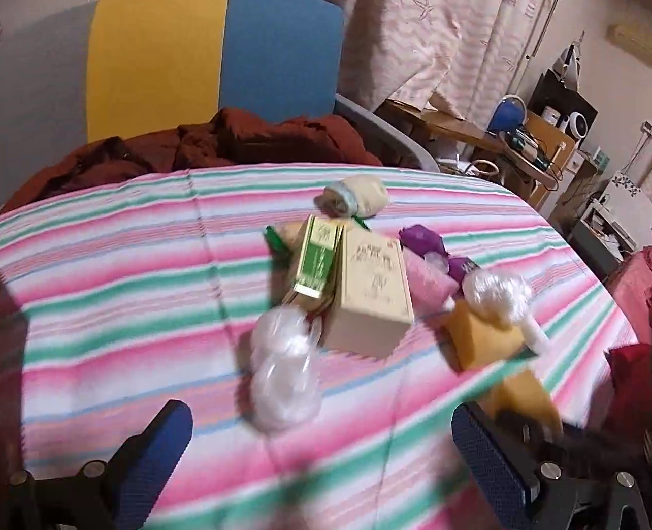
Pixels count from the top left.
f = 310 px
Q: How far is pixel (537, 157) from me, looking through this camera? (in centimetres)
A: 139.2
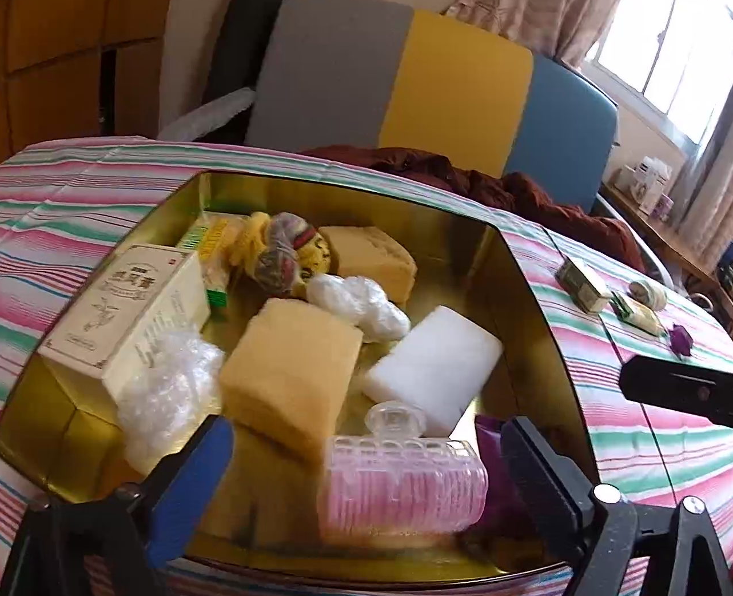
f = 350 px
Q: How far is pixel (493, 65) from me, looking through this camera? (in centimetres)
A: 79.9
